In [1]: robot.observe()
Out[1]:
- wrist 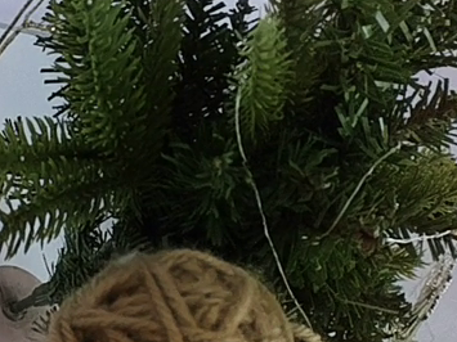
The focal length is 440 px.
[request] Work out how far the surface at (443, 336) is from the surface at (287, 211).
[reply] 87.6 cm
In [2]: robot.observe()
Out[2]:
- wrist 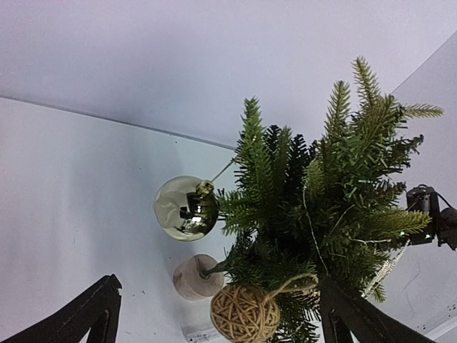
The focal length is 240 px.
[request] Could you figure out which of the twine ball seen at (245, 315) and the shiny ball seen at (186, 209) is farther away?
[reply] the shiny ball
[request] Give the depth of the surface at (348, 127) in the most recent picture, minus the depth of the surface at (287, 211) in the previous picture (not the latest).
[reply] 2.5 cm
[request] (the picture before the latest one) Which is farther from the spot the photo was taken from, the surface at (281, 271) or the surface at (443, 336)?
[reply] the surface at (443, 336)
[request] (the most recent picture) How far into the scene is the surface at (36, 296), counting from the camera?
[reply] 23.4 cm
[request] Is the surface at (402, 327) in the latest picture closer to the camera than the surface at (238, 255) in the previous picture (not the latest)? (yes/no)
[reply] yes
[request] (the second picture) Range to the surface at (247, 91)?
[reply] 58.6 cm
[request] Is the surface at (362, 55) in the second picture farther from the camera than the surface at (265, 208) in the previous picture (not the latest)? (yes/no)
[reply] yes
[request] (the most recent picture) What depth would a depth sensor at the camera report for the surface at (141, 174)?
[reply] 47.6 cm
